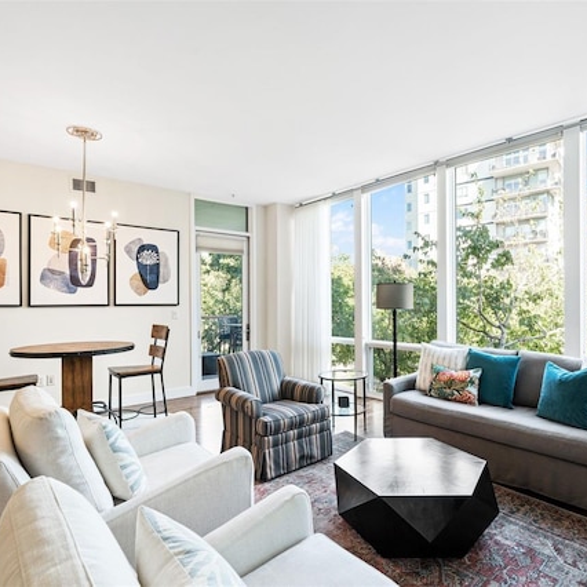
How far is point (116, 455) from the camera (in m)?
1.771
